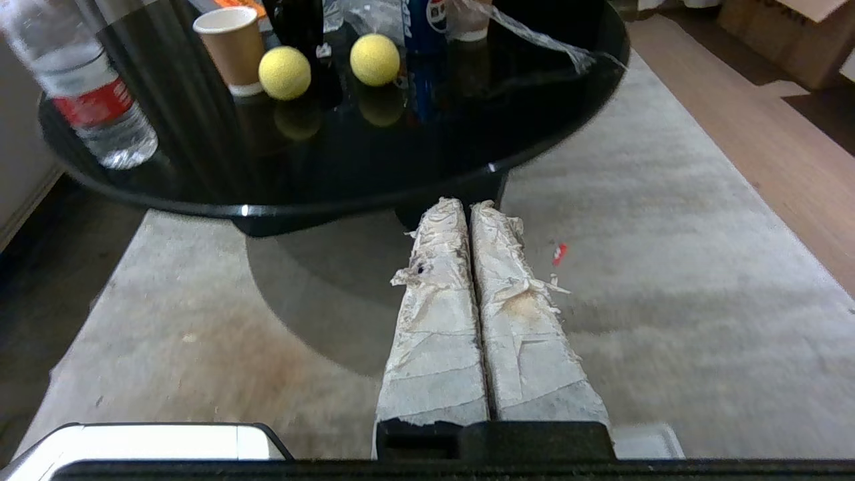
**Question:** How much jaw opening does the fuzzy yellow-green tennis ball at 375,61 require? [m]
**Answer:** Roughly 0.065 m.

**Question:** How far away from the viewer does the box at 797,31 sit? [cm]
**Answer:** Roughly 132.7 cm.

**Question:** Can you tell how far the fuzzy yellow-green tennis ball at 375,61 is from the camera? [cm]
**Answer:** Roughly 56.2 cm.

